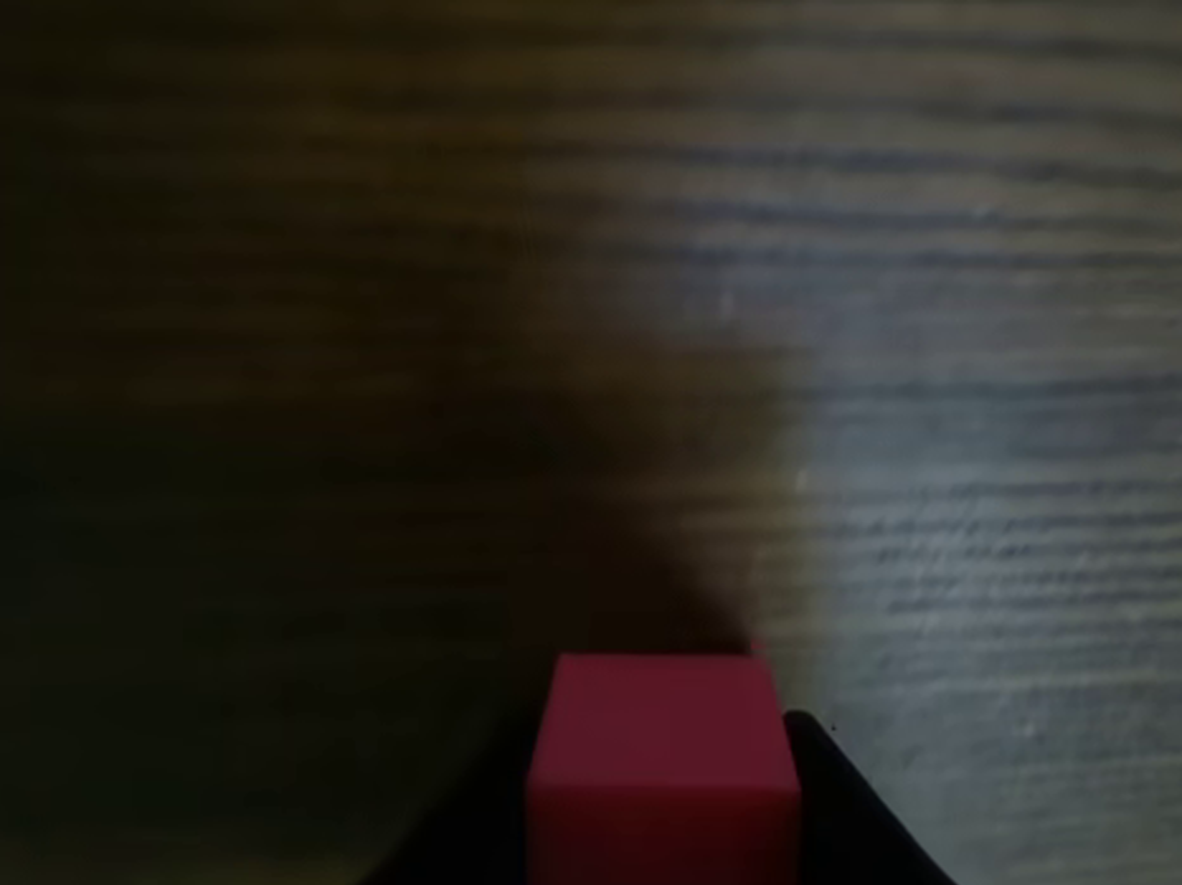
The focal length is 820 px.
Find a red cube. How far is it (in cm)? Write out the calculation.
Location: (660, 797)
Endpoints: (528, 783), (797, 783)
Apparent size = 797 - 528 = 269 px
Actual size: about 2.5 cm
Depth = focal length * actual size / apparent size = 820 * 2.5 / 269 = 7.6 cm
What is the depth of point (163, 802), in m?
0.102
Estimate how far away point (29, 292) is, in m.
0.086
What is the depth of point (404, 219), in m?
0.088
